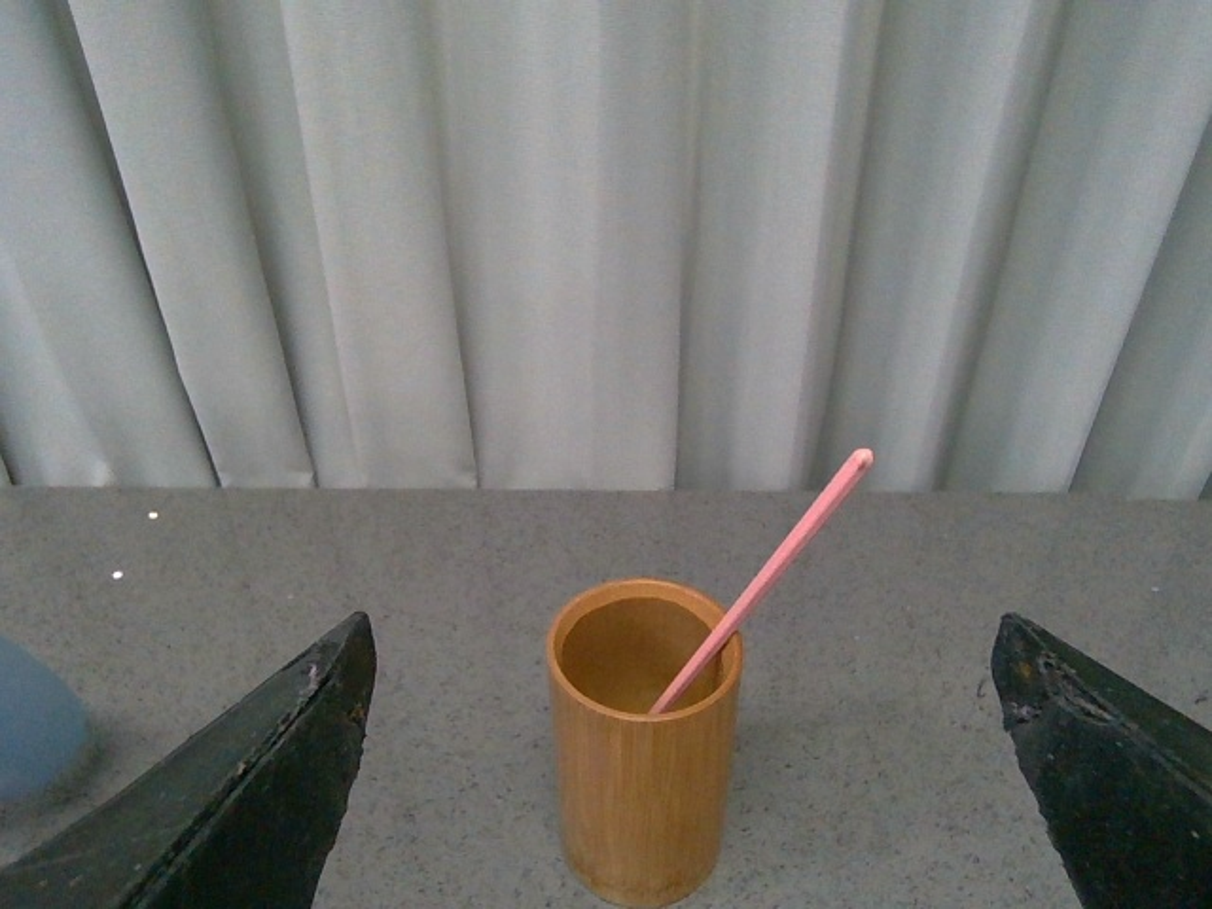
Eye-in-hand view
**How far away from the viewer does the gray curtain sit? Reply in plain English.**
Its depth is about 53.9 cm.

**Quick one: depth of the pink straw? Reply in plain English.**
That's 28.0 cm.

